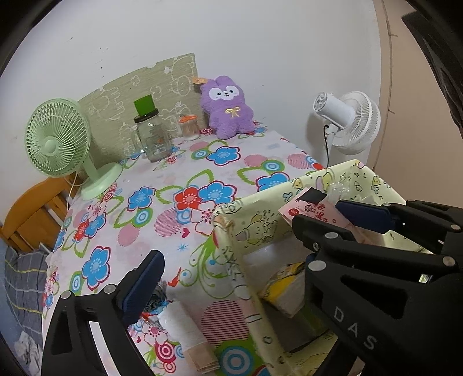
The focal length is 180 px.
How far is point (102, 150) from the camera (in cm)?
49.2
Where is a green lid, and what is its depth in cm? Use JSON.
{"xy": [144, 105], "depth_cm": 36.6}
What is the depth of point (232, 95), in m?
0.456
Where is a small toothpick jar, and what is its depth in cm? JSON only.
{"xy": [189, 127], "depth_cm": 49.7}
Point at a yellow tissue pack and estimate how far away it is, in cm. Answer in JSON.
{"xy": [286, 286], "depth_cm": 11.8}
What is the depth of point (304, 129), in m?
0.732
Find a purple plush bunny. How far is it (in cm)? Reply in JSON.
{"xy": [229, 107], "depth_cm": 45.4}
